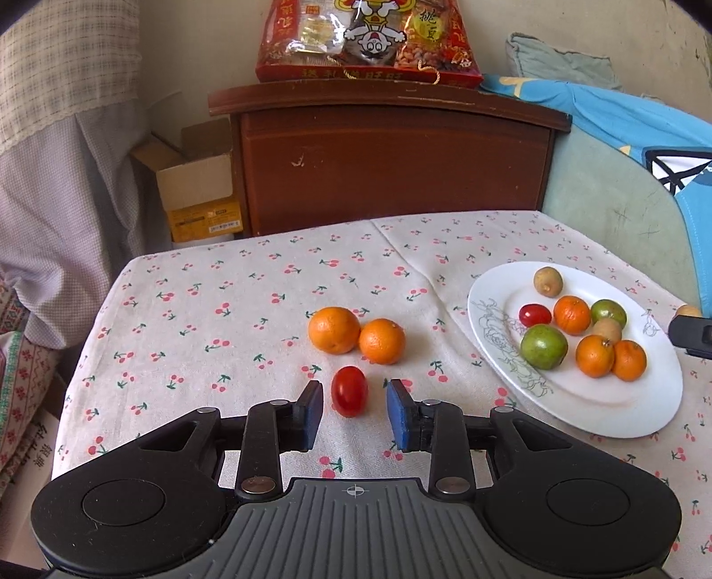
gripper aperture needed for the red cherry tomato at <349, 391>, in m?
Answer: 0.020
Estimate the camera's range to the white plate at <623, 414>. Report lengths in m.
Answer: 0.155
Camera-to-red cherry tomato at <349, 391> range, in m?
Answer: 0.175
